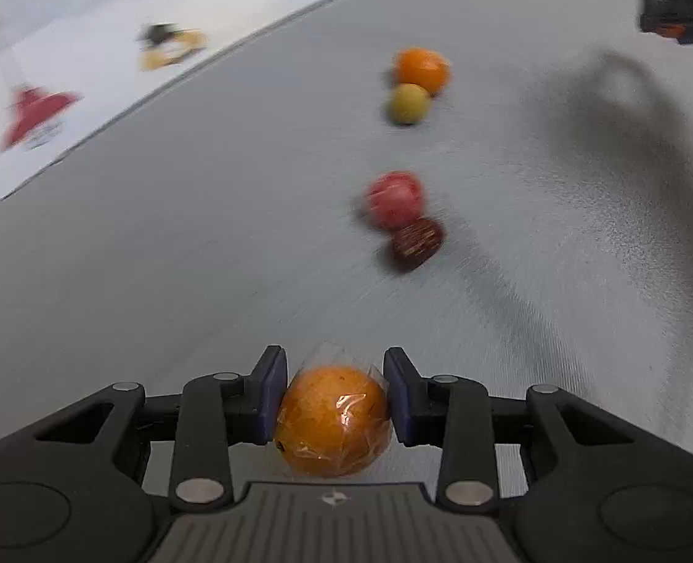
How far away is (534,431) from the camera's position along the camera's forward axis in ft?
0.279

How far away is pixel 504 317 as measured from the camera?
0.209 m

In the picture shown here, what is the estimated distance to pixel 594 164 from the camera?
253 millimetres

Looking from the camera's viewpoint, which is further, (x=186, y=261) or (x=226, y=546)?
(x=186, y=261)

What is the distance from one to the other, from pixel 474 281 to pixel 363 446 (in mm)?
128

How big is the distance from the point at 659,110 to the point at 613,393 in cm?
24.3

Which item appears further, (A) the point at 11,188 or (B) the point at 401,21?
(B) the point at 401,21

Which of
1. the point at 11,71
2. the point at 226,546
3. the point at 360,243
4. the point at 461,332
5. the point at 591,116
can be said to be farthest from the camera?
the point at 11,71

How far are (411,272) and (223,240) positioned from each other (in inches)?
4.06

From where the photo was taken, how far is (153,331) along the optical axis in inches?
8.61

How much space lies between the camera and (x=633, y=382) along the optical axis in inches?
7.19

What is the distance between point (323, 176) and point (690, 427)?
24.4 centimetres

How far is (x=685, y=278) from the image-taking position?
8.13 inches

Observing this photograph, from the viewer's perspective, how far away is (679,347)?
188 mm

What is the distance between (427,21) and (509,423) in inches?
14.32

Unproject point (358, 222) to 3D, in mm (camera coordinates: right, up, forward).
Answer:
(7, 32, 246)

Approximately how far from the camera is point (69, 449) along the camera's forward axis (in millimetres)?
64

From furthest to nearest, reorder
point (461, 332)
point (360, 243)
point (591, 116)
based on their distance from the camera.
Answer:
point (591, 116) > point (360, 243) > point (461, 332)

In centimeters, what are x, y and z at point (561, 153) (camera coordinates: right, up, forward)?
(13.7, 7.9, 26.0)

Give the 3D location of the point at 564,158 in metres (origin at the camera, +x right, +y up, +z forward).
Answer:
(0.137, 0.075, 0.257)

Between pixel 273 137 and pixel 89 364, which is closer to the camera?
pixel 89 364

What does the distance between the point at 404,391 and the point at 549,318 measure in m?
0.127

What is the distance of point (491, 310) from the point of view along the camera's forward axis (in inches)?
8.34
